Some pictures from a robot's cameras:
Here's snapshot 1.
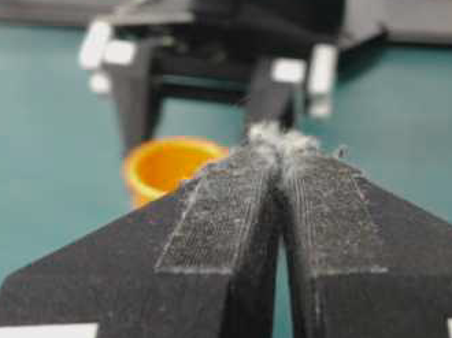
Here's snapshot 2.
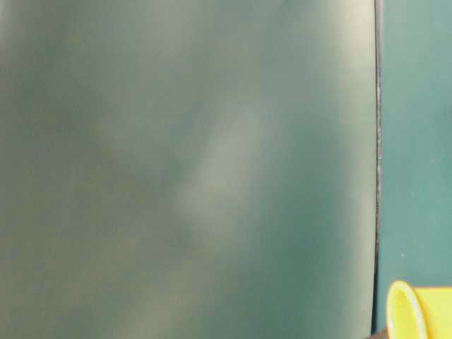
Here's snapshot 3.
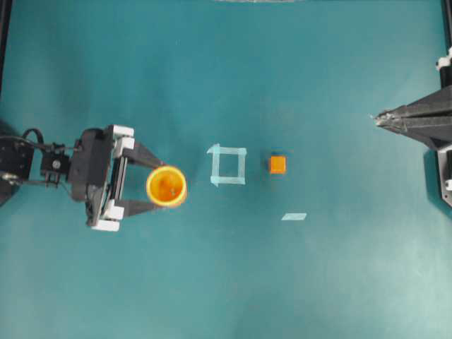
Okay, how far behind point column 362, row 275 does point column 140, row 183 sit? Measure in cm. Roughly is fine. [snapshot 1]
about 39 cm
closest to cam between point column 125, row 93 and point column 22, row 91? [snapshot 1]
point column 125, row 93
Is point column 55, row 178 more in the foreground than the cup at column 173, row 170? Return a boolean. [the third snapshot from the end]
false
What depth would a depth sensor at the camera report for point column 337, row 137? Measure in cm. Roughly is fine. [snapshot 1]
about 70 cm
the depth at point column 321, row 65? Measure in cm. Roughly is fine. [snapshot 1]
about 50 cm
